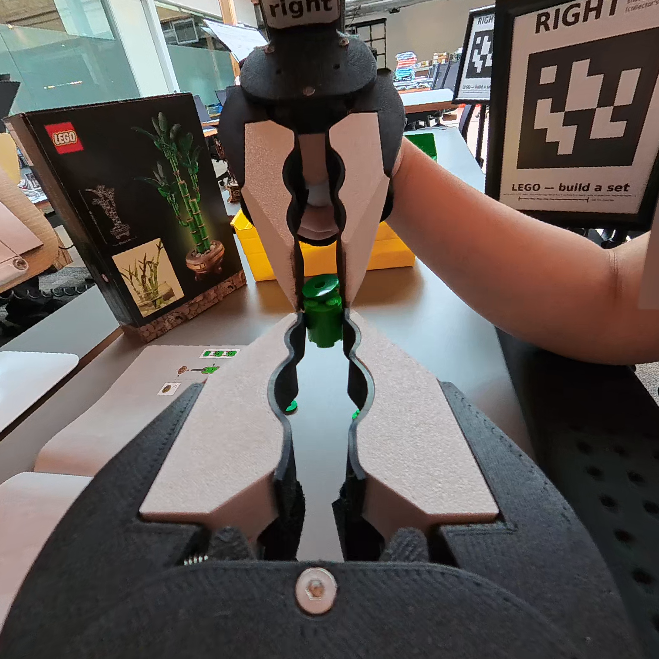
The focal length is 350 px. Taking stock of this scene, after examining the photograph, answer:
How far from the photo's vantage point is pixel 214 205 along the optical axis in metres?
0.510

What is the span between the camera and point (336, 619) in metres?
0.045

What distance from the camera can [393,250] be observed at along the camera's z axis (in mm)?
556

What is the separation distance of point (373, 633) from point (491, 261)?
0.971ft

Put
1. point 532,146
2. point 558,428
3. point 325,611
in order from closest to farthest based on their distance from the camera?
point 325,611, point 558,428, point 532,146

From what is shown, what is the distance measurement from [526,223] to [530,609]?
0.307m

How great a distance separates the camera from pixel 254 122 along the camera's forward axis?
18.3 centimetres

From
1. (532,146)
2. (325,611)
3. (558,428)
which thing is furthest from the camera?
(532,146)

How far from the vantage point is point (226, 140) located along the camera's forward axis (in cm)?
17.8

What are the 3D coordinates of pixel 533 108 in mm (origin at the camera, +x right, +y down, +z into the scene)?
(305, -328, 545)

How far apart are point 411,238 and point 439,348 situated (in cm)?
14.4

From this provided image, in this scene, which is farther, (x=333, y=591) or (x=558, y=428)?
(x=558, y=428)

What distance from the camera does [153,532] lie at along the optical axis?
0.059 m

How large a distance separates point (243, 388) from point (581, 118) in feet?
2.134

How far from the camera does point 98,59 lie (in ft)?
15.882

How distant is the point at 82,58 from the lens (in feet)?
15.115

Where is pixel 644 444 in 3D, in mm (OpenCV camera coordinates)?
(225, 83, 249)

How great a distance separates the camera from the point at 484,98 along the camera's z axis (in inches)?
59.81

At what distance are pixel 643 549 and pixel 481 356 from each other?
20.6 centimetres

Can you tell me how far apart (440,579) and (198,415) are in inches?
2.40

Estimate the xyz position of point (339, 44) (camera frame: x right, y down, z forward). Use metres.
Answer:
(0.005, -0.152, 0.196)

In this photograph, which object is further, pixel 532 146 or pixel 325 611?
pixel 532 146
